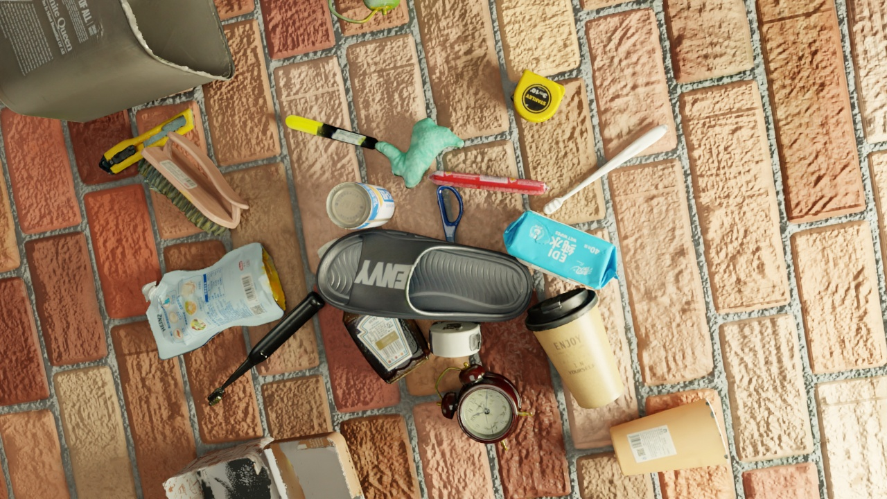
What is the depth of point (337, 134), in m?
0.816
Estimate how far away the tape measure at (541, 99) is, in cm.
78.2
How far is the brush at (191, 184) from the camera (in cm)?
82.3
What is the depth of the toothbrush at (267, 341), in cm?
84.7
